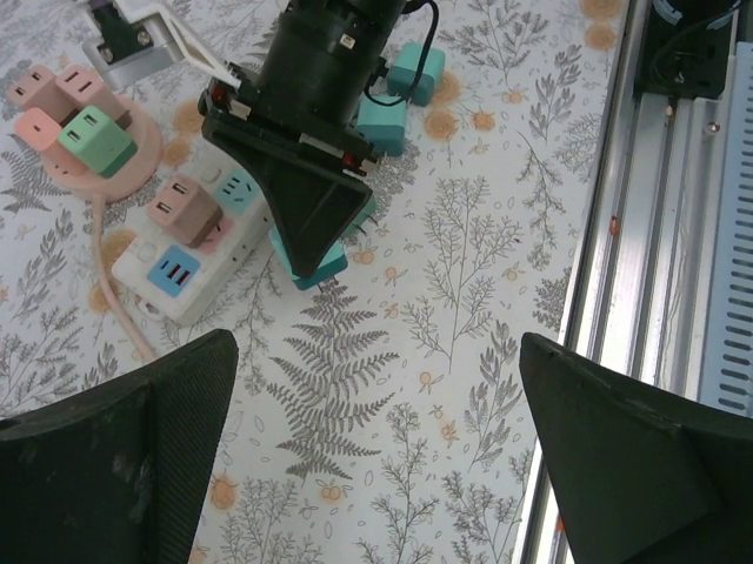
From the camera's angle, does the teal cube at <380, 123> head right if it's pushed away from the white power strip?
yes
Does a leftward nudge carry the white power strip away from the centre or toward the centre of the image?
away from the centre
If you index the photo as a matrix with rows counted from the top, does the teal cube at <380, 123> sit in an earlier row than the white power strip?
yes
